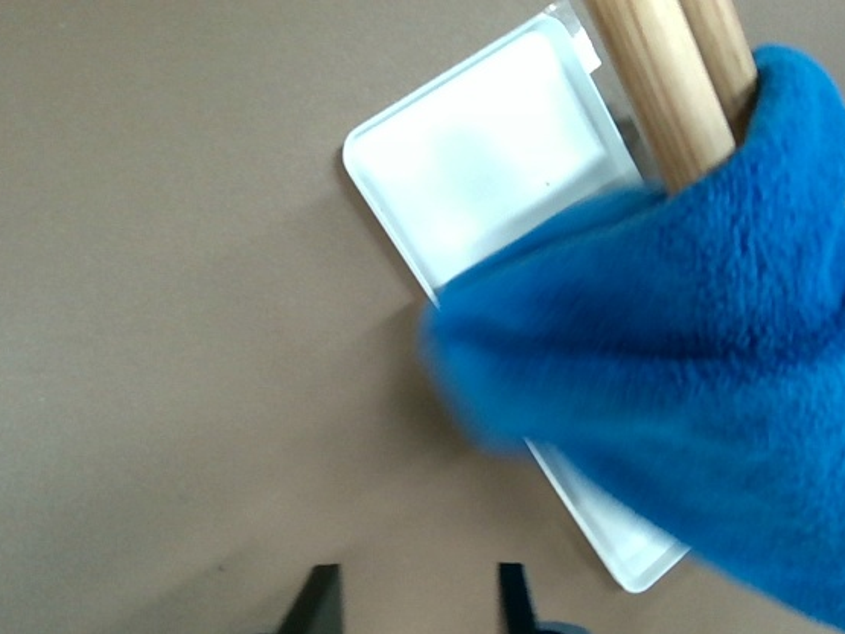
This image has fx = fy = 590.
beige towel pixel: can't see any beige towel
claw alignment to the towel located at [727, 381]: right by 3 inches, then up by 3 inches
